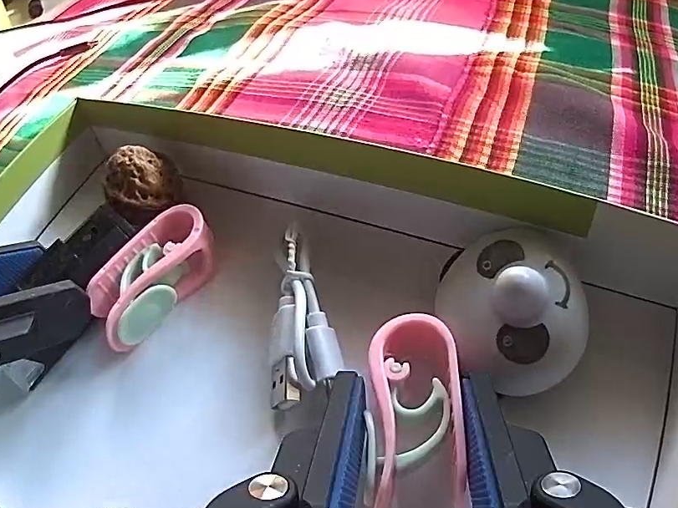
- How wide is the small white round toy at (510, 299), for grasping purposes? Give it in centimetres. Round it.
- 4 centimetres
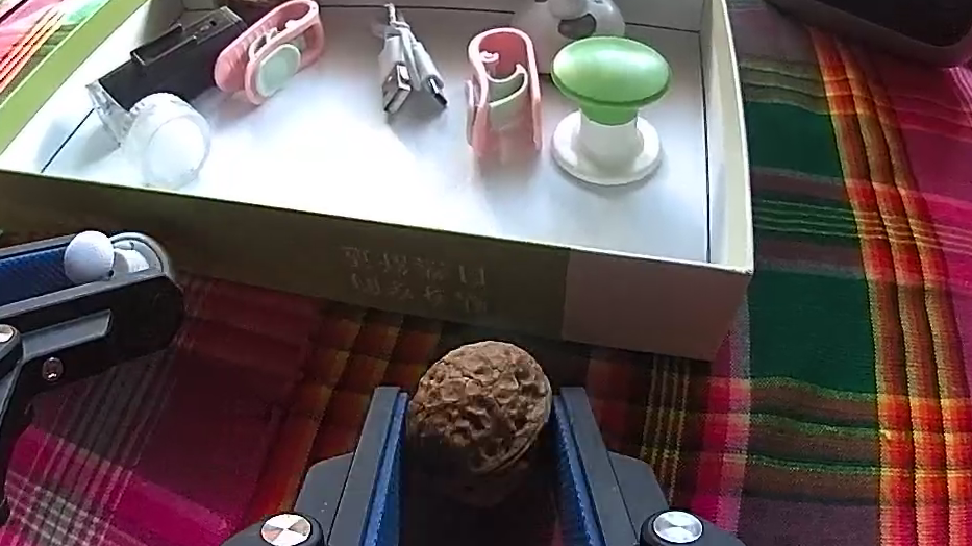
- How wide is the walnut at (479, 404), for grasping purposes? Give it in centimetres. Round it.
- 2 centimetres
